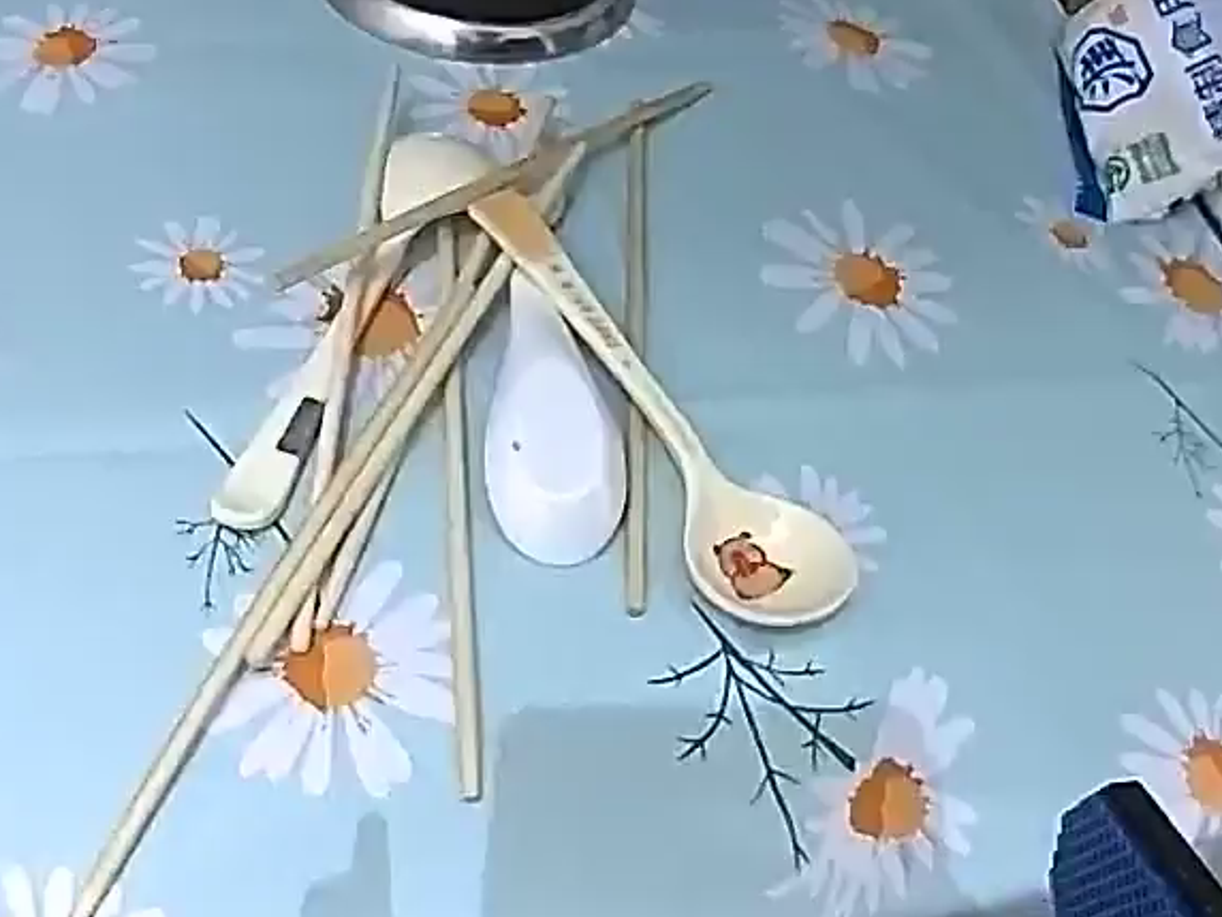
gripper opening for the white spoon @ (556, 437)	3.4 cm.
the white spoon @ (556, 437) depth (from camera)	32.9 cm.
